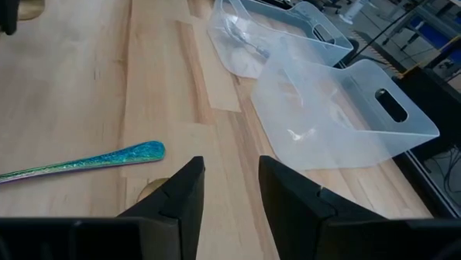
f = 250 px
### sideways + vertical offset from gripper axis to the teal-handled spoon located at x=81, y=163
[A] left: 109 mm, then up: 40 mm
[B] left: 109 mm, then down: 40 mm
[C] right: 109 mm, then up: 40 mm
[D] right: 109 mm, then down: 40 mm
[B]

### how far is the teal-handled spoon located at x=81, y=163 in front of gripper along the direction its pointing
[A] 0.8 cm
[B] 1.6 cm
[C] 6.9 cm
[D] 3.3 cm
[C]

